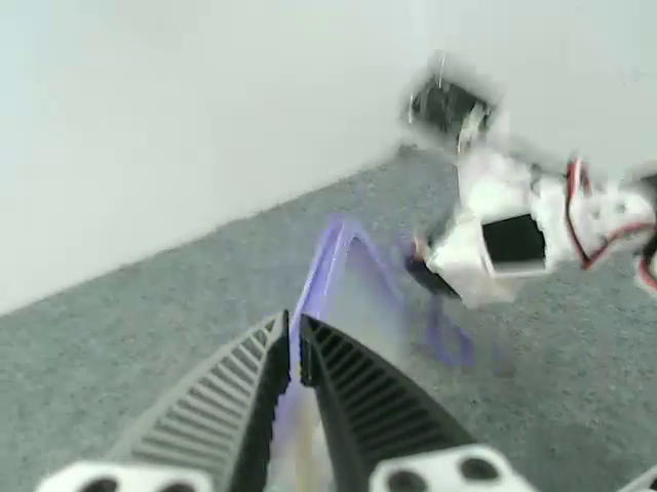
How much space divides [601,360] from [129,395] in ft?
1.356

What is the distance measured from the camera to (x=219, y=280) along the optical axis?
0.517 m

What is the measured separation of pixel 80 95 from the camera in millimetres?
456

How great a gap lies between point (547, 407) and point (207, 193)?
0.449 m

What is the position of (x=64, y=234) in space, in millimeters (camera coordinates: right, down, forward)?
(-280, -13, 494)

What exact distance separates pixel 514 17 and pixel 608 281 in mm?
383

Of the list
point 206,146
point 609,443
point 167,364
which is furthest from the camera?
point 206,146

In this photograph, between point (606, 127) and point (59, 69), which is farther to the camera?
point (606, 127)

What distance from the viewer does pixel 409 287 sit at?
19.88 inches

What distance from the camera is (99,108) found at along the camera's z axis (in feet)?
1.550

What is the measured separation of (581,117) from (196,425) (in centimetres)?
69.4

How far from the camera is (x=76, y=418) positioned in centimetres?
37.1

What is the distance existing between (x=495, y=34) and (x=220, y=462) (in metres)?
0.736

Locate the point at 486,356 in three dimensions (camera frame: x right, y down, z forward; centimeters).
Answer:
(14.4, 10.0, 42.4)

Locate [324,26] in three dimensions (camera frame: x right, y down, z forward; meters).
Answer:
(-0.004, -0.296, 0.625)

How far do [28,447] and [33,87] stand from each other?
0.310m

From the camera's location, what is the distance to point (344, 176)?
73.2 centimetres

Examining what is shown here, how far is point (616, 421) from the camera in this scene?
1.202ft

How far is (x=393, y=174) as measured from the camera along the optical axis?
738 mm

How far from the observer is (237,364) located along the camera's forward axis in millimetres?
105

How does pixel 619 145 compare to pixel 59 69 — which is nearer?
pixel 59 69

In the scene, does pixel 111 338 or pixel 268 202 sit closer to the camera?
pixel 111 338

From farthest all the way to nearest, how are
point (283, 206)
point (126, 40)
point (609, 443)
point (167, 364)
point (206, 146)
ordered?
point (283, 206), point (206, 146), point (126, 40), point (167, 364), point (609, 443)
